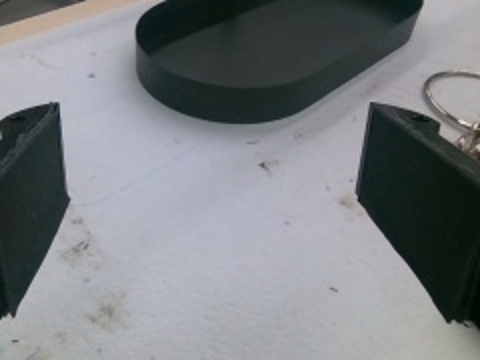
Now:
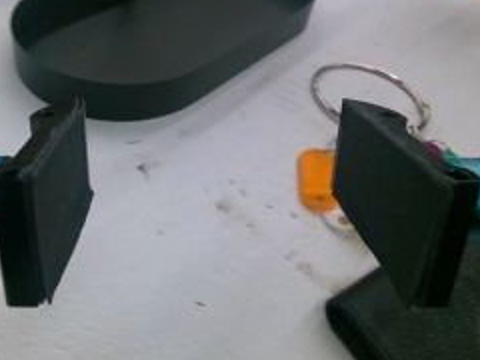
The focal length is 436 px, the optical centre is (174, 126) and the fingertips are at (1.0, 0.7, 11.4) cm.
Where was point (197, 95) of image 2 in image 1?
[309, 100]
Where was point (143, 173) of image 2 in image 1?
[265, 170]
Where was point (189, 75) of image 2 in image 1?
[299, 81]
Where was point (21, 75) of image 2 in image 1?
[143, 82]
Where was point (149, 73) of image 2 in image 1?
[259, 80]
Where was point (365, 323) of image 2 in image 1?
out of view
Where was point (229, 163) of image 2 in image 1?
[346, 162]
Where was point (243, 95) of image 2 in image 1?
[353, 100]
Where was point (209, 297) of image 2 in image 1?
[341, 283]
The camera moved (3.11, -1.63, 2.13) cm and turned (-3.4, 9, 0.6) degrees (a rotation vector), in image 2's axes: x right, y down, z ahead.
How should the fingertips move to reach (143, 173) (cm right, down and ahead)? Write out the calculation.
In image 1: (265, 170)
Lens distortion: small
With the camera's turn undone = (265, 170) rotated by (3.4, -9, -0.6) degrees = (195, 143)
Shift in x = 195 - 143 = 52 px
Pixels from centre = 195 - 174 = 21 px
Depth = (focal length * move right - pixels from centre * move ahead) / shift = (436 * 3.11 - 21 * 2.13) / 52 = (1355.96 - 44.73) / 52 = 1311.23 / 52 = 25.2 cm
Right of the camera = (x - centre x) * depth / focal length = (143 - 174) * 25.2 / 436 = -1.8 cm
Down from the camera = (y - centre y) * depth / focal length = (173 - 126) * 25.2 / 436 = 2.7 cm
From the fingertips = (right, down, depth) - fingertips = (-1.8, 2.7, 25.2) - (1.0, 0.7, 11.4) = (-2.8, 2.0, 13.8) cm
Between the fingers? no
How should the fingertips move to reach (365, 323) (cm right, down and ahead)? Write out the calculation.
In image 1: out of view, so can't triangulate
Depth ~ 18.5 cm
Right of the camera = (x - centre x) * depth / focal length = (365 - 174) * 18.5 / 436 = 8.1 cm
Down from the camera = (y - centre y) * depth / focal length = (323 - 126) * 18.5 / 436 = 8.4 cm
From the fingertips = (right, down, depth) - fingertips = (8.1, 8.4, 18.5) - (1.0, 0.7, 11.4) = (7.1, 7.7, 7.1) cm
Between the fingers? no
